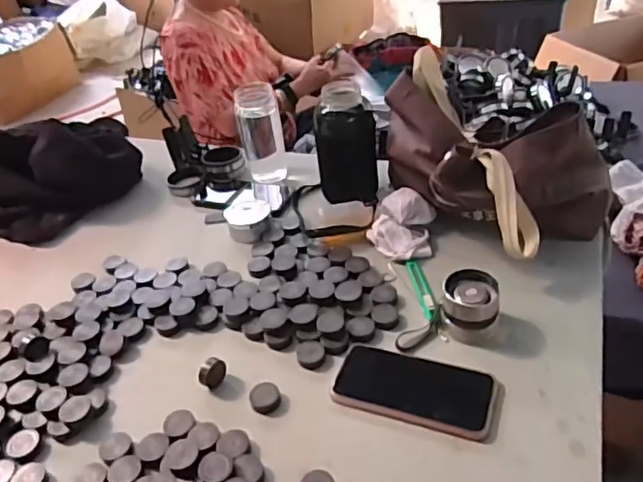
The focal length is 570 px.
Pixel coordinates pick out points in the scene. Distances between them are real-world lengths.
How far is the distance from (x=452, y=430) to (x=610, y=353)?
2.216 feet

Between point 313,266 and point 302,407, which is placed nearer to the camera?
point 302,407

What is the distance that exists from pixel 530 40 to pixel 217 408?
2283 millimetres

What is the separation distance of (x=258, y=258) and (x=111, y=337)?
21.3 cm

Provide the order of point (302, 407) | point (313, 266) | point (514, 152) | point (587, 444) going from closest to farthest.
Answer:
point (587, 444) < point (302, 407) < point (514, 152) < point (313, 266)

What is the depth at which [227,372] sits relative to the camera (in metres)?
0.658

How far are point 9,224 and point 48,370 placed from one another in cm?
36.7

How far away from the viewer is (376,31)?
98.02 inches

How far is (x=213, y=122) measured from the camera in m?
1.520

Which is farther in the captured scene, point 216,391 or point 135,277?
point 135,277

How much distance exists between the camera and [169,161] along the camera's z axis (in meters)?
1.030

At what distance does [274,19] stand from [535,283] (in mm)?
1829

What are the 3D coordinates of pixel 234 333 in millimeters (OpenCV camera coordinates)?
(-106, 114, 705)

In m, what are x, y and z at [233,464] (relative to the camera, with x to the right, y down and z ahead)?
(-0.084, 0.215, 0.549)

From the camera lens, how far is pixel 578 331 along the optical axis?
0.652 meters

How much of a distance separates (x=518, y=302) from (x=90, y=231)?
658mm

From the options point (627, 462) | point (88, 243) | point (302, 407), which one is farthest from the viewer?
point (627, 462)

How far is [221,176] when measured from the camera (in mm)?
1000

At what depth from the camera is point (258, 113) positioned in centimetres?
90.0

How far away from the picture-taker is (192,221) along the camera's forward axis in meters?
0.903

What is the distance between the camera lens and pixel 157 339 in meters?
0.715

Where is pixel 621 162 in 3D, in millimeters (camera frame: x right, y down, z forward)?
(602, -158, 1150)

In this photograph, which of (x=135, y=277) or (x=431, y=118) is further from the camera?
(x=135, y=277)
